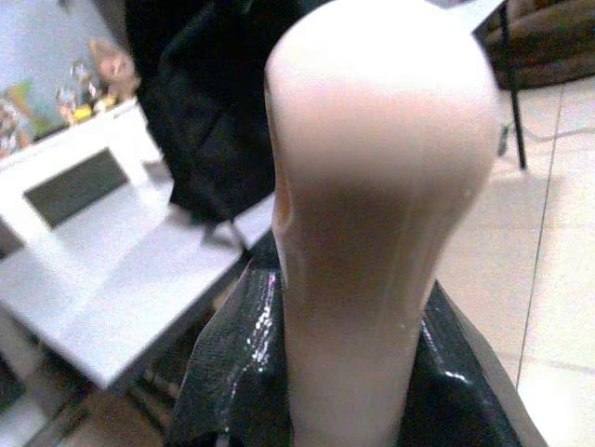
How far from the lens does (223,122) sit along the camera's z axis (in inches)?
16.40

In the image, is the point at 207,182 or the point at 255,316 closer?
the point at 255,316

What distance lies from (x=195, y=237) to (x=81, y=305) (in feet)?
0.520

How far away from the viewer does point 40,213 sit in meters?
0.875

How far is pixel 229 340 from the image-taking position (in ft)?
0.196

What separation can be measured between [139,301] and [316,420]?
1.296 ft

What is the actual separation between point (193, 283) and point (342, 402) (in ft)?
1.170

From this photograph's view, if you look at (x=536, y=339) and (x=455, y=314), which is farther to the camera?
(x=536, y=339)

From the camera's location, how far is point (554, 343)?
826 millimetres

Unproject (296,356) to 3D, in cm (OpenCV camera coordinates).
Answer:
(-0.1, 2.1, 6.0)

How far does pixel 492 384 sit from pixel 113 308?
44.2 cm

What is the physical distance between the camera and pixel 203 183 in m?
0.433

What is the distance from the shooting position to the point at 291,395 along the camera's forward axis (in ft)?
0.209

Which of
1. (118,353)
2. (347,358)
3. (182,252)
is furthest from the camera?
(182,252)

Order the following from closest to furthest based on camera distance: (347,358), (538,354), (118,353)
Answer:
(347,358), (118,353), (538,354)

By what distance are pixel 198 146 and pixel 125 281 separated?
0.630 feet

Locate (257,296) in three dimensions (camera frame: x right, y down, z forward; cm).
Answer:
(-0.7, 1.2, 6.3)

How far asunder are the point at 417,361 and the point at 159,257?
1.527ft

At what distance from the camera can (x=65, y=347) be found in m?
0.392

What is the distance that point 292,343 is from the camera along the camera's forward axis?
0.197 feet

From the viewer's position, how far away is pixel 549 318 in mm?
873

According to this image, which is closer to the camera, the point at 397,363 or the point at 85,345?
the point at 397,363

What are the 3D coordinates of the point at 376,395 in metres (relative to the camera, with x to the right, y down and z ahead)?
(0.012, 0.027, 0.059)
